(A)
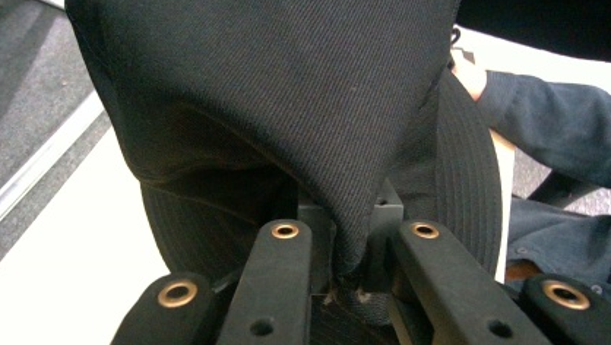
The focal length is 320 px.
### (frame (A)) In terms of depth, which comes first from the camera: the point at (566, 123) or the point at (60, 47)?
the point at (566, 123)

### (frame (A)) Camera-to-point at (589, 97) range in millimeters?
about 421 millimeters

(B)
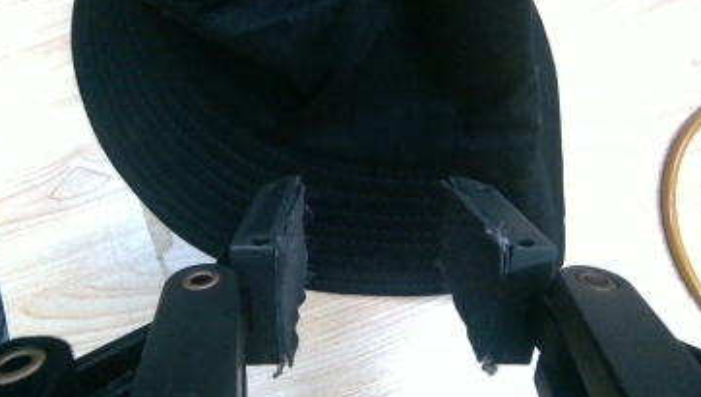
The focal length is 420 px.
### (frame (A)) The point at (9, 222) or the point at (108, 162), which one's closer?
the point at (108, 162)

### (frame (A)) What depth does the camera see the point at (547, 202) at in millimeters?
about 589 millimeters

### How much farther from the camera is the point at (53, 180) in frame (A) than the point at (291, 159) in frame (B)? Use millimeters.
926 millimeters

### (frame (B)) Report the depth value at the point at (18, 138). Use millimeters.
about 220 millimeters

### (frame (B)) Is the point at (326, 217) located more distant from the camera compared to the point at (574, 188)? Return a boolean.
false

